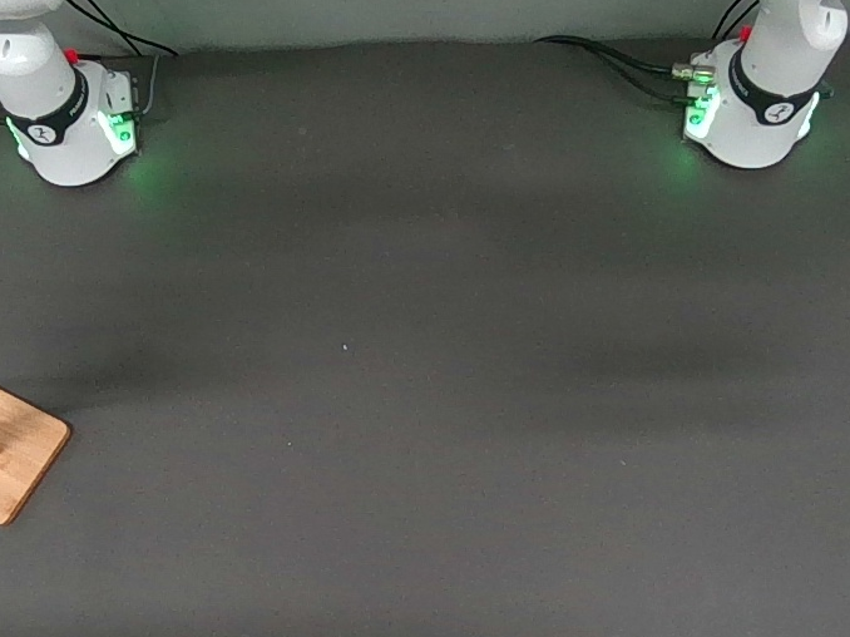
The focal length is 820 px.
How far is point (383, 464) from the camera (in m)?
1.090
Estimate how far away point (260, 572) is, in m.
1.046
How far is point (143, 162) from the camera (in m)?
1.273
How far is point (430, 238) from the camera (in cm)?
119.9
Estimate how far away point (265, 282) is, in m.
1.194
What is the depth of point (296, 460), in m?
1.098
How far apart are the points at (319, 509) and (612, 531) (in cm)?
37.9
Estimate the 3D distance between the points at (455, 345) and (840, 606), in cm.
58.5
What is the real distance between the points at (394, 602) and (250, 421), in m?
0.314
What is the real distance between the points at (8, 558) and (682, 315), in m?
0.966
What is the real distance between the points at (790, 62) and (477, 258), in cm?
47.2
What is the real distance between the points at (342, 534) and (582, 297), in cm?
47.4
